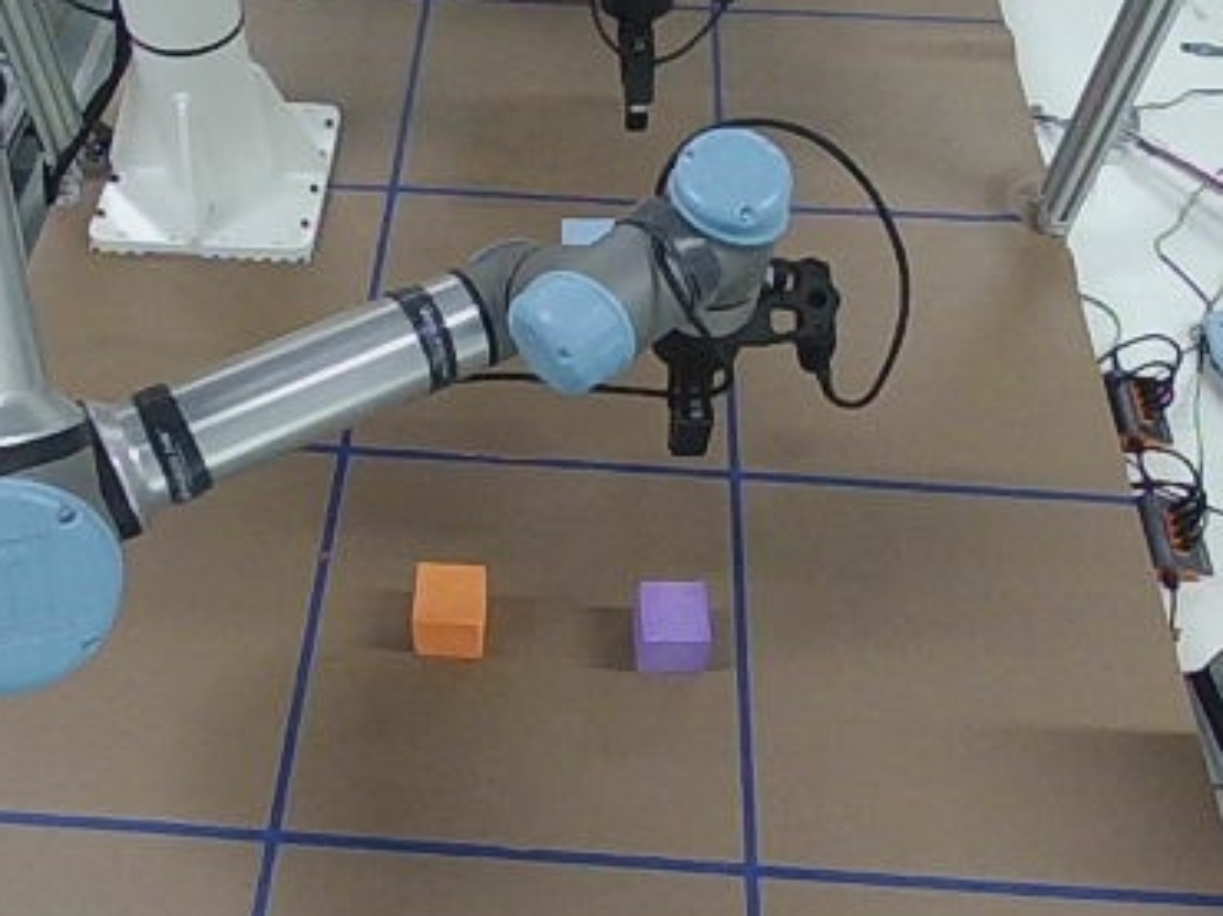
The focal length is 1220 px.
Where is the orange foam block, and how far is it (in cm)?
(451, 600), 107.6 cm
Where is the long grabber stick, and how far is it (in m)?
(1171, 160), 1.651 m
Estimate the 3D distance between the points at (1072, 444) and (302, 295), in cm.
83.7
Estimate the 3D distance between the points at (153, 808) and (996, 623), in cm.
77.5
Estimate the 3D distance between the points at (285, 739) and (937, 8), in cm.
134.6
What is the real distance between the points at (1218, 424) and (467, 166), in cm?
93.0
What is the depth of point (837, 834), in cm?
102.1
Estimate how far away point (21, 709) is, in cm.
108.4
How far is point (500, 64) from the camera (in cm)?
162.2
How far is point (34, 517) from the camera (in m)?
0.596
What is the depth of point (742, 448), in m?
1.256
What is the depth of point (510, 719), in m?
1.080
